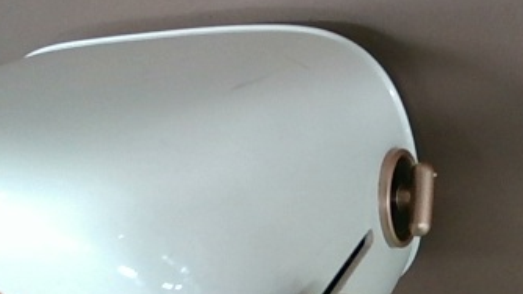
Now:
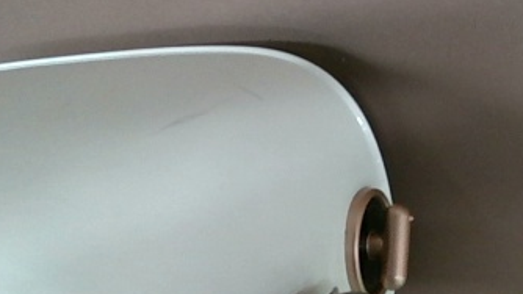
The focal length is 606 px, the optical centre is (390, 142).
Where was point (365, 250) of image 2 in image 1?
[395, 202]
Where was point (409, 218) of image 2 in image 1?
[433, 174]
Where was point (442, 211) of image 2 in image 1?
[462, 172]
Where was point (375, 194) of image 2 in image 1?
[402, 154]
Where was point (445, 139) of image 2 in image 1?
[465, 108]
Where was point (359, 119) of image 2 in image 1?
[390, 89]
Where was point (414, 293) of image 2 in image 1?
[436, 245]
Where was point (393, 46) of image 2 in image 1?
[420, 24]
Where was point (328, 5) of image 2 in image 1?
out of view
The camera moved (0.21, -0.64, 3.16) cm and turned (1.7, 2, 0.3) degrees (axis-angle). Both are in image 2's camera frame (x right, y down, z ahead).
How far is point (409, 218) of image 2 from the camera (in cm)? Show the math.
In image 1: (433, 174)
Lens distortion: small
Corrected for the turn = (433, 174) rotated by (-1.7, -2, -0.3) degrees = (412, 192)
Parallax in y = 192 − 218 = -26 px
Pixels from centre = 192 − 142 = 50 px
Depth = (focal length × move down − pixels from centre × move ahead) / parallax = (606 × (-0.64) − 50 × 3.16) / (-26) = (-387.84 − 158) / (-26) = -545.84 / (-26) = 21.0 cm
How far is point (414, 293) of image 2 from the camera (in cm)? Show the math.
In image 1: (436, 245)
Lens distortion: small
Corrected for the turn = (436, 245) rotated by (-1.7, -2, -0.3) degrees = (416, 263)
Parallax in y = 263 − 293 = -30 px
Pixels from centre = 263 − 142 = 121 px
Depth = (focal length × move down − pixels from centre × move ahead) / parallax = (606 × (-0.64) − 121 × 3.16) / (-30) = (-387.84 − 382.36) / (-30) = -770.2 / (-30) = 25.7 cm
